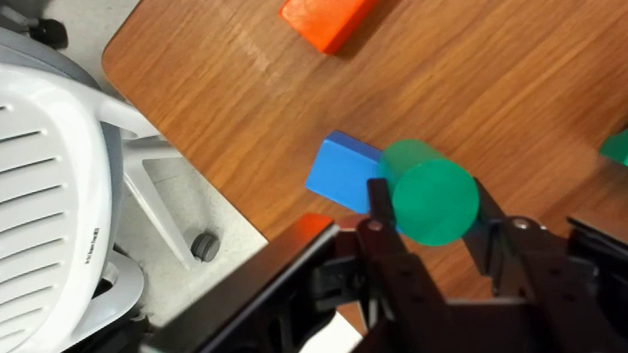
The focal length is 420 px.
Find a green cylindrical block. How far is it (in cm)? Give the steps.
Pixel: (435, 198)
Edges: (392, 202), (470, 175)
Size in pixels = sqrt((470 - 392)^2 + (202 - 175)^2) = 83 px
Real size: about 2.9 cm
Distance = focal length * real size / size in pixels = 420 * 2.9 / 83 = 14.7 cm
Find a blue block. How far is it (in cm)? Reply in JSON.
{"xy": [346, 162], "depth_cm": 20.1}
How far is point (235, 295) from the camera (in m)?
0.094
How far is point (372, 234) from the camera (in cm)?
12.2
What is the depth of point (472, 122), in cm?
21.9
